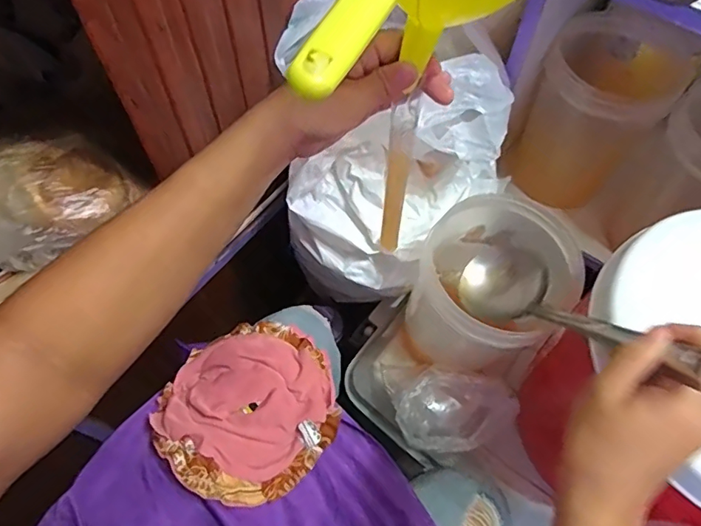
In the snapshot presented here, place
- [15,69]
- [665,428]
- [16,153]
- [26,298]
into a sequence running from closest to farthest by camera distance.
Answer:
[665,428], [26,298], [16,153], [15,69]

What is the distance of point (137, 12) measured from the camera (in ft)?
1.254

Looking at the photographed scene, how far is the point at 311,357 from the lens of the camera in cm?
51.7

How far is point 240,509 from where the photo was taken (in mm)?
456

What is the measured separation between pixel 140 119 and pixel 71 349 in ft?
0.711

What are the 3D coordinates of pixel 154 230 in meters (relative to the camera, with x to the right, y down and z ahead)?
(-0.126, -0.021, 0.324)

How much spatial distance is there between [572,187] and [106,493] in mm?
687

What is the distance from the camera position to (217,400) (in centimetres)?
49.0

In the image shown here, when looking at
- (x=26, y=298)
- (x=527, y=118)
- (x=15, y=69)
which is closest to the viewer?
(x=26, y=298)

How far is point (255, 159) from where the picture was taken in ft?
1.098

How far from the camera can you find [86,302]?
0.310 meters

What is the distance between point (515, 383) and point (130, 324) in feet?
1.707

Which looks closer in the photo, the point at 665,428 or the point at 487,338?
the point at 665,428

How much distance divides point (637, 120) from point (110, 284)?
62.2 centimetres

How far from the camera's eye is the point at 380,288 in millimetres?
647

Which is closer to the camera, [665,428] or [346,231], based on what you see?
[665,428]

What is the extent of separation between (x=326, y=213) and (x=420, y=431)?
0.286 m

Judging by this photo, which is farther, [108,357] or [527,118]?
[527,118]

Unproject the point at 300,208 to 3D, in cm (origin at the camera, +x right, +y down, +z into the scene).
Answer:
(-6.2, -6.7, 62.3)

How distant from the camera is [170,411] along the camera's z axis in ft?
1.625

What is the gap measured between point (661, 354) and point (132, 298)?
0.314 metres

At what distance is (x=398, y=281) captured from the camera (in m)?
0.646

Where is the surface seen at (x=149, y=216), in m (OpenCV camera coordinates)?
(-0.129, -0.030, 0.325)
